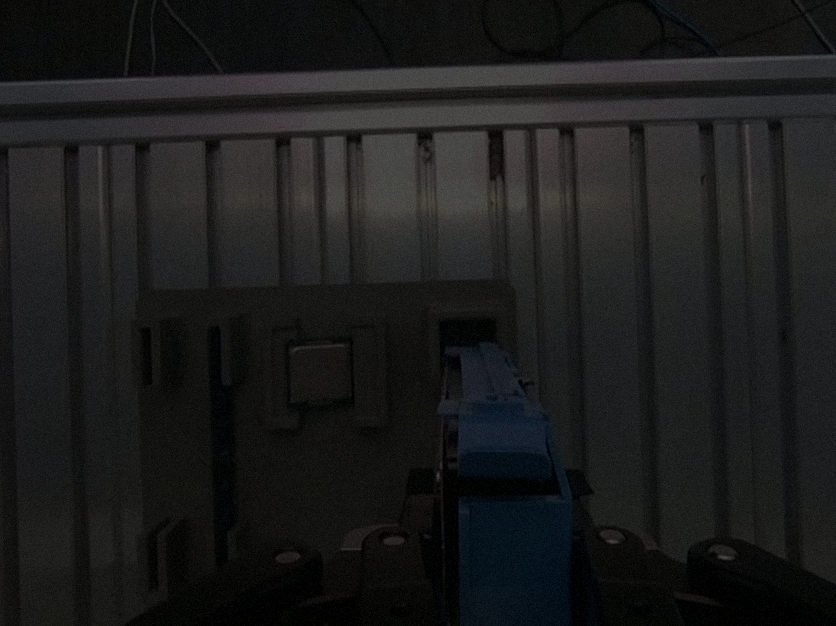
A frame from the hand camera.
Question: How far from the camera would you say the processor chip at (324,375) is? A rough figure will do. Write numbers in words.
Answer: three hundred twenty-eight millimetres

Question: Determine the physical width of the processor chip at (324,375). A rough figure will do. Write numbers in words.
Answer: thirty-three millimetres

